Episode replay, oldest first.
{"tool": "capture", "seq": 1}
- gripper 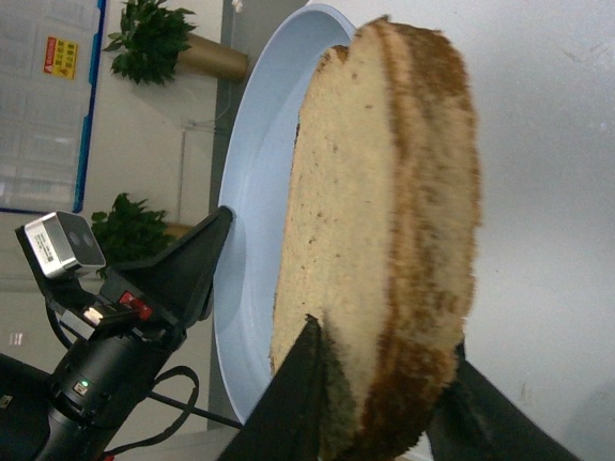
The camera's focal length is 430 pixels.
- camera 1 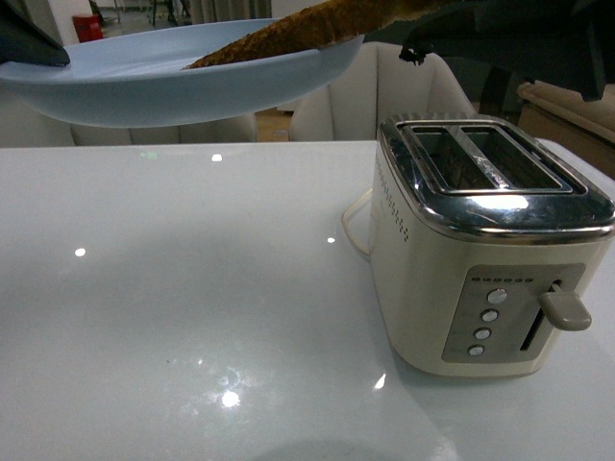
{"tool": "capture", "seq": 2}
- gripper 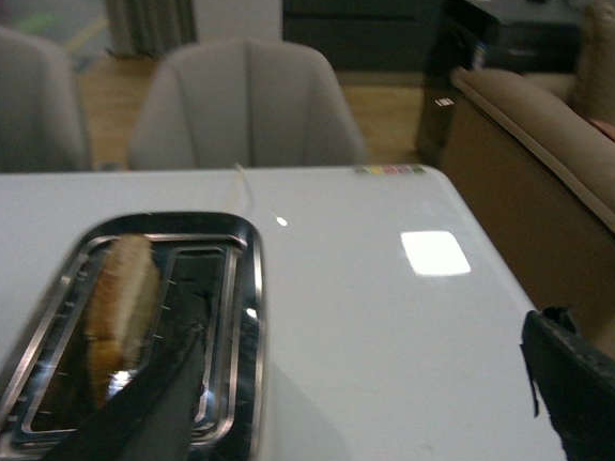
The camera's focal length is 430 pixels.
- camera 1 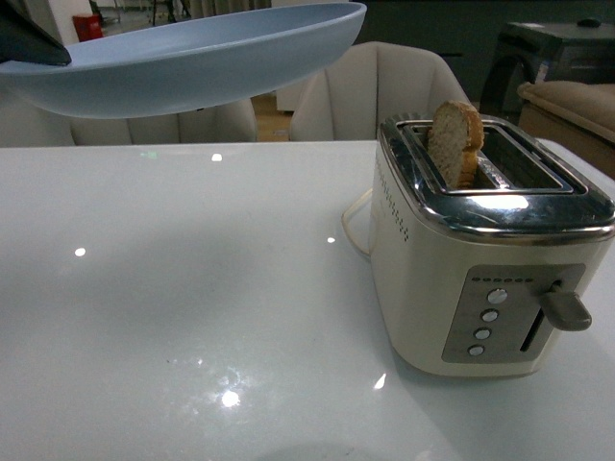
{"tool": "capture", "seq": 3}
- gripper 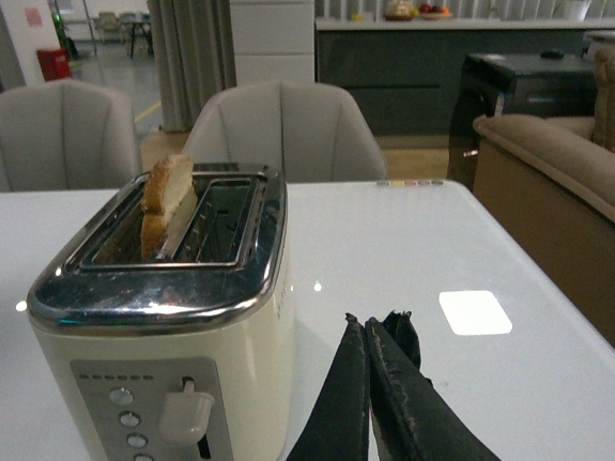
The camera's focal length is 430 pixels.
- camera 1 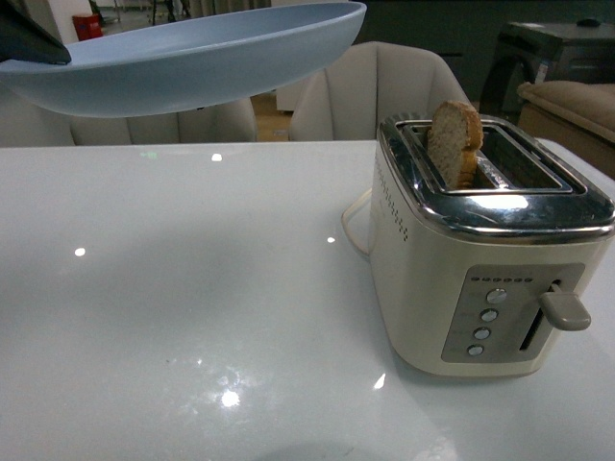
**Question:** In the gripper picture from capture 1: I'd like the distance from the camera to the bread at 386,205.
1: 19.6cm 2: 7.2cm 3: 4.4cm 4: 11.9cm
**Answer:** 2: 7.2cm

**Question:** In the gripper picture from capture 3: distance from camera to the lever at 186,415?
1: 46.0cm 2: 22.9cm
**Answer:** 2: 22.9cm

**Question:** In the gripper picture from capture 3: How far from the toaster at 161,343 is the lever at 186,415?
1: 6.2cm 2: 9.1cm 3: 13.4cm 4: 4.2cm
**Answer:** 4: 4.2cm

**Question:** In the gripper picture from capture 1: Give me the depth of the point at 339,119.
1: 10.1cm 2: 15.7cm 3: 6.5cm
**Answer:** 1: 10.1cm

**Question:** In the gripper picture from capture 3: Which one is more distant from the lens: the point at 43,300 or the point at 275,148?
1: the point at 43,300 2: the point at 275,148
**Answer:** 2: the point at 275,148

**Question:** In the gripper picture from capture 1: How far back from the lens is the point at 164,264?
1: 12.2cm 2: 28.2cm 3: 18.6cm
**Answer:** 2: 28.2cm

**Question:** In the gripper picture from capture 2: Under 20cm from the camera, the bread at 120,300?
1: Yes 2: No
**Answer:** 2: No

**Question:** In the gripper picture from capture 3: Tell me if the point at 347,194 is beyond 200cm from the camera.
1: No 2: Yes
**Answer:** 1: No

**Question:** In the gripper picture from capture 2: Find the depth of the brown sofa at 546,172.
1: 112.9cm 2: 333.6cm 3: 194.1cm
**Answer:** 1: 112.9cm

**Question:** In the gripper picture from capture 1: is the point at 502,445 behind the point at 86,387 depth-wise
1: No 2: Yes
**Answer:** 1: No

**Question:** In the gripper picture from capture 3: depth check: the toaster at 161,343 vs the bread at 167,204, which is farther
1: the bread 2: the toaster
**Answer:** 1: the bread

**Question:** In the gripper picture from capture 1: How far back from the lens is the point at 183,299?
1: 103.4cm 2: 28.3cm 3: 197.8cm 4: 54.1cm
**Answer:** 2: 28.3cm

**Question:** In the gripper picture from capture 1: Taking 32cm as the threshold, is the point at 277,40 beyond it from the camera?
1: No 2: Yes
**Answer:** 1: No

